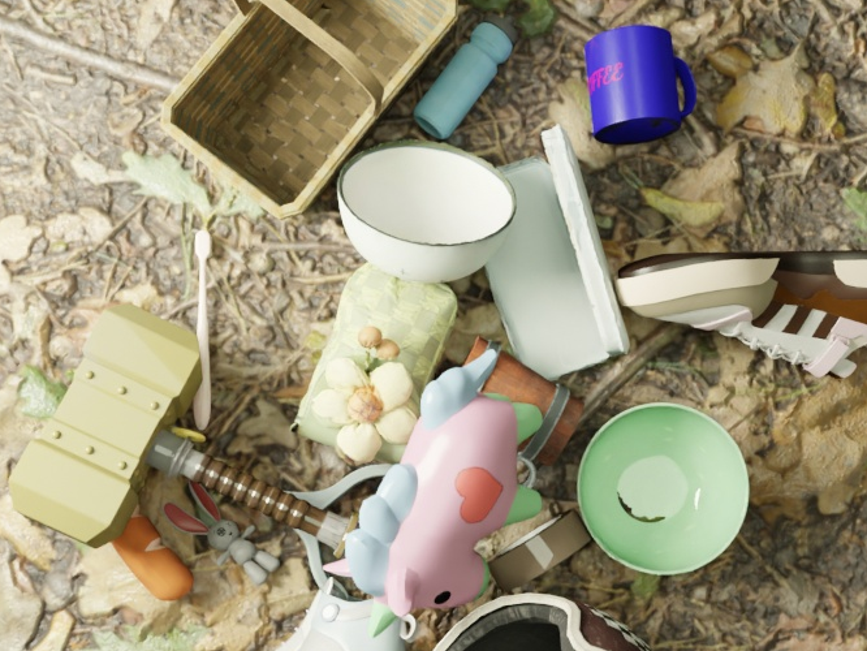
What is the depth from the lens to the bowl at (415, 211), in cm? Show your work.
Opposite edges: (339, 211), (515, 211)
Physical span across the view ≈ 15.3 cm
Apparent span = 515 - 339 = 176 px
Focal length ≈ 1190 px
Depth = focal length * physical span / apparent span = 1190 * 15.3 / 176 = 103.4 cm
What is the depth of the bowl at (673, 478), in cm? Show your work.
Opposite edges: (576, 490), (750, 490)
Physical span across the view ≈ 15.5 cm
Apparent span = 750 - 576 = 174 px
Depth = focal length * physical span / apparent span = 1190 * 15.5 / 174 = 106.0 cm
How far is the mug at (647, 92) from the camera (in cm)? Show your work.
Opposite edges: (639, 24), (639, 143)
Physical span across the view ≈ 10.9 cm
Apparent span = 143 - 24 = 119 px
Depth = focal length * physical span / apparent span = 1190 * 10.9 / 119 = 109.0 cm
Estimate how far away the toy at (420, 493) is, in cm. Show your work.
Opposite edges: (507, 397), (373, 636)
Physical span across the view ≈ 22.2 cm
Apparent span = sqrt((507 - 373)^2 + (636 - 397)^2) = 274 px
Depth = focal length * physical span / apparent span = 1190 * 22.2 / 274 = 96.4 cm
